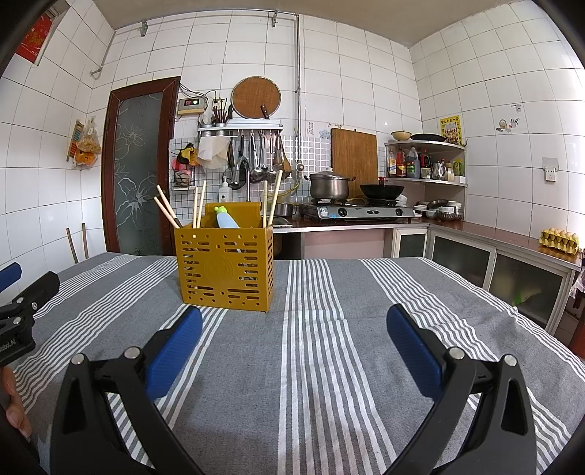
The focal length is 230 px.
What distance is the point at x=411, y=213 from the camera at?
About 1.344 metres.
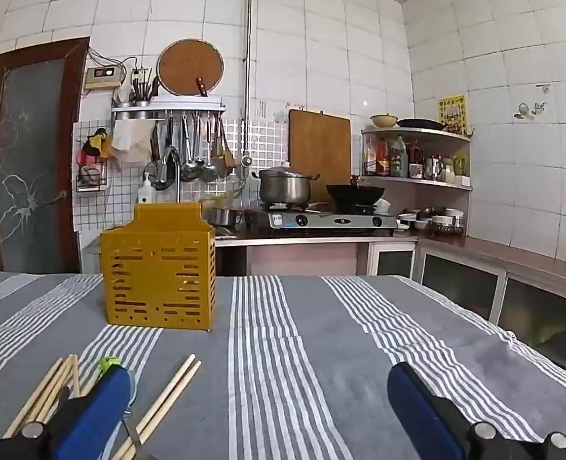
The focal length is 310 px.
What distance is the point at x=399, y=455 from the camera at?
About 0.172 metres.
